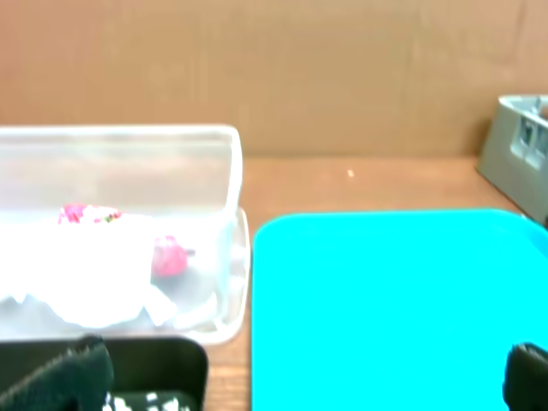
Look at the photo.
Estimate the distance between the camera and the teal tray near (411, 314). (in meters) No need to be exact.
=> 0.33 metres
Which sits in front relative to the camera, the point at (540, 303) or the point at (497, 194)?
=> the point at (540, 303)
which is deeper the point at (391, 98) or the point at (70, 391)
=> the point at (391, 98)
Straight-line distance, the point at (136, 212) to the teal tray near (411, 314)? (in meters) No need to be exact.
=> 0.30 metres
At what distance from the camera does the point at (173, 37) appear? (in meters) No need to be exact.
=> 0.54 metres
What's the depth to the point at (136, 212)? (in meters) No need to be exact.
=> 0.46 metres
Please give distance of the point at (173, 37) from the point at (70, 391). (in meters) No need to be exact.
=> 0.53 metres
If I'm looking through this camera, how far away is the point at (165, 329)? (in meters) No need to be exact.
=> 0.32 metres
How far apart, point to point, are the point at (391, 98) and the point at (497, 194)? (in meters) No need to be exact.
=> 0.20 metres
